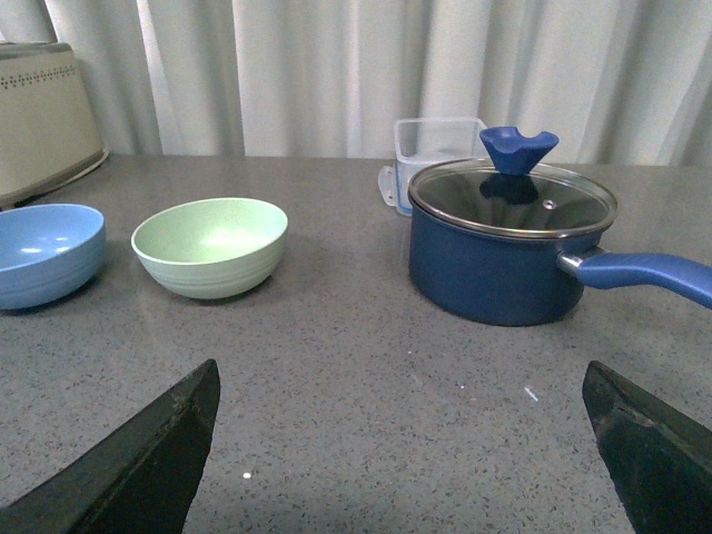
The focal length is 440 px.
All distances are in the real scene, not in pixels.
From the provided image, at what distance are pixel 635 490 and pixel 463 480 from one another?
0.586 feet

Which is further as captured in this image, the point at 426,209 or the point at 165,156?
the point at 165,156

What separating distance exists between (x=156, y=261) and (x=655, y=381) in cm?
38.0

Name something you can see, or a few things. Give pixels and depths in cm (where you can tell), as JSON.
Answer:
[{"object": "glass lid", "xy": [511, 196]}, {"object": "blue bowl", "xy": [43, 255]}, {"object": "green bowl", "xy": [209, 245], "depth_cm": 45.1}, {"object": "long handle", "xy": [651, 274], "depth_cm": 26.7}]

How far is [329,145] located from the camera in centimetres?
78.8

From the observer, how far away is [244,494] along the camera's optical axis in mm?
240

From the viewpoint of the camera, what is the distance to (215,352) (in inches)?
13.32

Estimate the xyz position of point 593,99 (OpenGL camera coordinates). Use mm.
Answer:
(376, 275, -697)

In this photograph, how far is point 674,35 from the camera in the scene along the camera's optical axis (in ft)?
2.155

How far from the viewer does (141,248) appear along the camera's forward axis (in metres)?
0.376

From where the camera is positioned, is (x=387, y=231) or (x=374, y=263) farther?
(x=387, y=231)

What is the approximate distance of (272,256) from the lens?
1.249ft

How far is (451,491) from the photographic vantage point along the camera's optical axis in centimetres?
24.0

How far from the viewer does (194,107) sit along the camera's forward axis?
744mm

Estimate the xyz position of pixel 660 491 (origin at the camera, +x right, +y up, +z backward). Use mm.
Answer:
(54, -39, -78)

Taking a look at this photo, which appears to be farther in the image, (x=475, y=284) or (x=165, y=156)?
(x=165, y=156)

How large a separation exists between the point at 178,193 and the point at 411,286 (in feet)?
1.301

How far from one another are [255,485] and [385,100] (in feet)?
2.059
